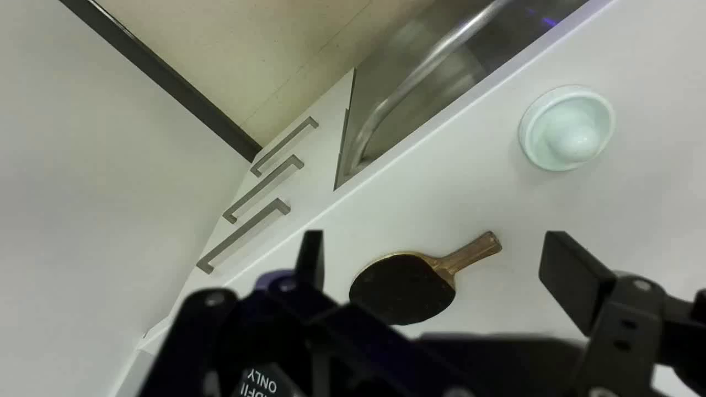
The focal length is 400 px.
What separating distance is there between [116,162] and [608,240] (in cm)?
104.1

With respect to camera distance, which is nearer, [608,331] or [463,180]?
[608,331]

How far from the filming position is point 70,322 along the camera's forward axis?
700mm

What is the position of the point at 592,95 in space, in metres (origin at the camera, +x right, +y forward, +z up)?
(0.258, 0.443, 0.114)

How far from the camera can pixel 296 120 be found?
1348 mm

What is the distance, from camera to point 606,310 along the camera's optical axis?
0.316ft

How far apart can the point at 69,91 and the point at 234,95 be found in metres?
0.486

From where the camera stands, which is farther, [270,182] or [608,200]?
[270,182]

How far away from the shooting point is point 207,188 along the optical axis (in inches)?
46.36

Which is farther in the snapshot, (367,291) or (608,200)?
(367,291)

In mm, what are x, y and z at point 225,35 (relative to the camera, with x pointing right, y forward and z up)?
(-411, 1273, 518)

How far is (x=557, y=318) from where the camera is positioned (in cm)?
68.2

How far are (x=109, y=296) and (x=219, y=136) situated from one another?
0.726 meters

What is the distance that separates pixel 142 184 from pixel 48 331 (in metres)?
0.423

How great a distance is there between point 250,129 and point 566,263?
4.642 ft

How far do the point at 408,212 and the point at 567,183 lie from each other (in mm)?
209

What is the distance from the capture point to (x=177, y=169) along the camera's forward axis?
1134mm

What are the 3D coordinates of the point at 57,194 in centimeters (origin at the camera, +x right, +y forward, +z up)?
(-60.6, 82.1, 1.2)

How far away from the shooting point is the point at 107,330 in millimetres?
738

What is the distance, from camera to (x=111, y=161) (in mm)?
979

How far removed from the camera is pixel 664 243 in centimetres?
58.7

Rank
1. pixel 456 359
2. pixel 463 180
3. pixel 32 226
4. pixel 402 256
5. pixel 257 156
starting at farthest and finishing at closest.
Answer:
pixel 257 156
pixel 32 226
pixel 402 256
pixel 463 180
pixel 456 359

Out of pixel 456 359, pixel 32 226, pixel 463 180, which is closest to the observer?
pixel 456 359
